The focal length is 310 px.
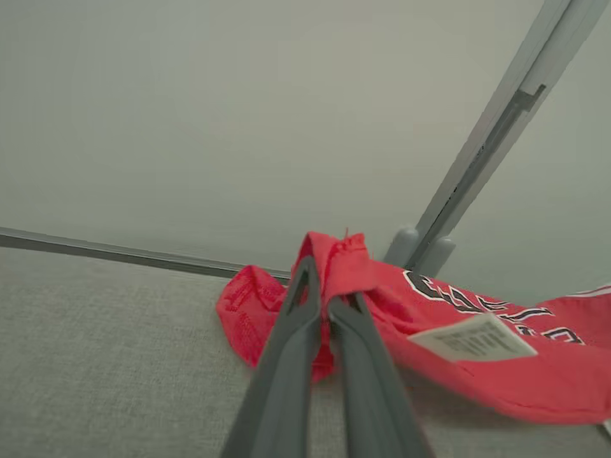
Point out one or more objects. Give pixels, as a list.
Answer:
- white tag (474, 337)
- garment (561, 374)

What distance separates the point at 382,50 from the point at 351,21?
0.04 meters

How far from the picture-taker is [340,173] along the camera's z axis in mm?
408

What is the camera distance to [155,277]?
22.8 centimetres

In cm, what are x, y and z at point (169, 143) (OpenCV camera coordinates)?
(-15.5, -9.8, 37.1)

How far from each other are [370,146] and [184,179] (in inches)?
9.33

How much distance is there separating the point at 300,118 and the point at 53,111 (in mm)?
263

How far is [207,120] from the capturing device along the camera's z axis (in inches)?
14.06

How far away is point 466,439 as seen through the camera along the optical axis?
0.17 m

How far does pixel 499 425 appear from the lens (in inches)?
7.07

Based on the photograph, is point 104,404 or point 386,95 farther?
point 386,95

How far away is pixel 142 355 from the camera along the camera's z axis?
0.17 m

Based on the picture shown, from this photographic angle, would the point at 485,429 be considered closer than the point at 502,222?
Yes

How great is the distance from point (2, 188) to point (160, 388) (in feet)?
1.39

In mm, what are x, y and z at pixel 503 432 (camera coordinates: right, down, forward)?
(125, 128, 176)

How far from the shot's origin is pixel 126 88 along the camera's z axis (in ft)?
1.08

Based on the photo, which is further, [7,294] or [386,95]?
[386,95]

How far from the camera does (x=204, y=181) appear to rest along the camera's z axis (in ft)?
1.34
